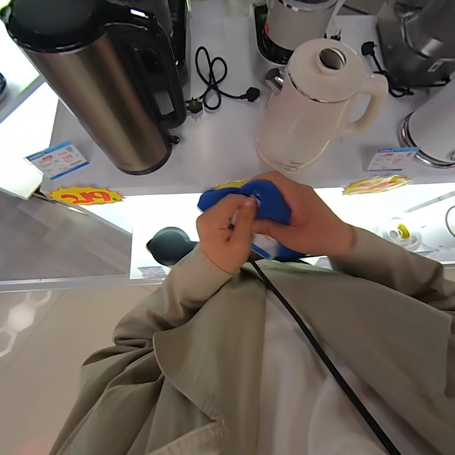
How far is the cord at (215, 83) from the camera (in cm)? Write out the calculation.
Endpoints: (186, 101), (255, 100)
Actual size ≈ 19.3 cm
Size in the image = √((255 - 186)² + (101 - 100)²) = 69 px
Focal length ≈ 200 px
Distance = focal length × actual size / size in the image = 200 × 19.3 / 69 = 55.9 cm
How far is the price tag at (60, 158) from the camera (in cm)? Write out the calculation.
Endpoints: (25, 158), (88, 164)
Actual size ≈ 15.1 cm
Size in the image = √((88 - 25)² + (164 - 158)²) = 63 px
Distance = focal length × actual size / size in the image = 200 × 15.1 / 63 = 47.9 cm
